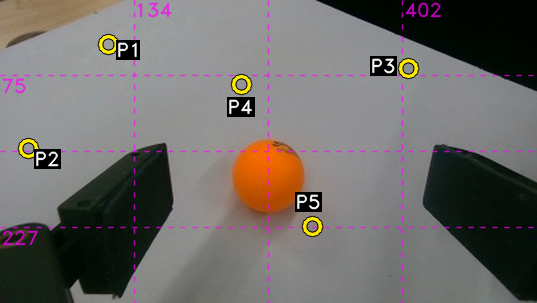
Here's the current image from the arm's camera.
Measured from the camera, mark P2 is 6.4 inches away.
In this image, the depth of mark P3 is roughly 10.9 inches.
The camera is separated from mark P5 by 6.4 inches.
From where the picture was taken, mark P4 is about 8.9 inches away.
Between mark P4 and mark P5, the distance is 5.0 inches.
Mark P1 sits 9.0 inches from the camera.
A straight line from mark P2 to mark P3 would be 12.5 inches long.
